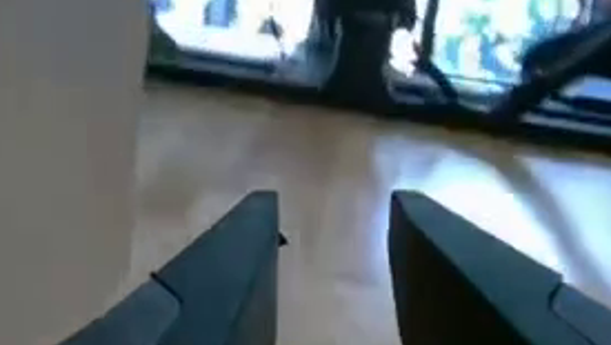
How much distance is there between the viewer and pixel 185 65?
760 millimetres

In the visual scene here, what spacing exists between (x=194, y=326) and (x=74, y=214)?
0.204 meters

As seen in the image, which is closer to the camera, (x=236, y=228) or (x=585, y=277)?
(x=236, y=228)

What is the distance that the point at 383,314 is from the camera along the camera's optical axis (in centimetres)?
40.7

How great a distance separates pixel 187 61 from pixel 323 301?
432 mm

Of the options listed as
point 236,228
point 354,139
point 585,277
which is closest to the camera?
point 236,228

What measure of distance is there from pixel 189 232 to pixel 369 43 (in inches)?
12.16

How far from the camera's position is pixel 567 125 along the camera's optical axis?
699 mm

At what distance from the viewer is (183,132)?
2.077ft

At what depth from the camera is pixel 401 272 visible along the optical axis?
99 millimetres

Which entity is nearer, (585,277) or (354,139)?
(585,277)

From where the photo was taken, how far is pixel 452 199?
1.842 feet

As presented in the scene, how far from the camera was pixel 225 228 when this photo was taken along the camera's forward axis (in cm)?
8.9

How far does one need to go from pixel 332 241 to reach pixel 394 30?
0.284 m

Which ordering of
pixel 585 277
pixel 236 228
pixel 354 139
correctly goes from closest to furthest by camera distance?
pixel 236 228
pixel 585 277
pixel 354 139

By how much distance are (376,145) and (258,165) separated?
4.83 inches

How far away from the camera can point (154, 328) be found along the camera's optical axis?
0.066 meters

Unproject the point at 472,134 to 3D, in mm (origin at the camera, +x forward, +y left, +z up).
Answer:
(708, -161, 38)

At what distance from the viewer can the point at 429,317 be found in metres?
0.087

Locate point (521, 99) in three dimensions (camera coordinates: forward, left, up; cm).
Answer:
(69.7, -20.6, 7.2)

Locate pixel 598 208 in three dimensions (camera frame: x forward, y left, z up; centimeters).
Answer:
(57.5, -22.7, -2.6)

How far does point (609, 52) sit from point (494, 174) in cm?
17.0
